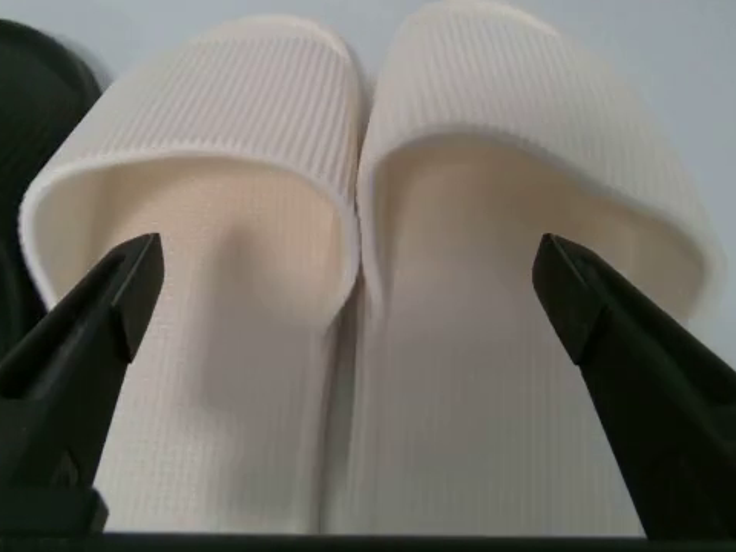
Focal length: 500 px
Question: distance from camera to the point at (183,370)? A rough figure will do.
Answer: roughly 6 in

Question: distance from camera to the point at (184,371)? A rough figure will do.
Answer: roughly 6 in

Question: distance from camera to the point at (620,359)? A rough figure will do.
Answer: roughly 4 in

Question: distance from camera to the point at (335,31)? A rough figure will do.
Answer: roughly 7 in

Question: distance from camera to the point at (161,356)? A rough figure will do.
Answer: roughly 6 in

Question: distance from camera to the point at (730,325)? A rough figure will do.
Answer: roughly 8 in

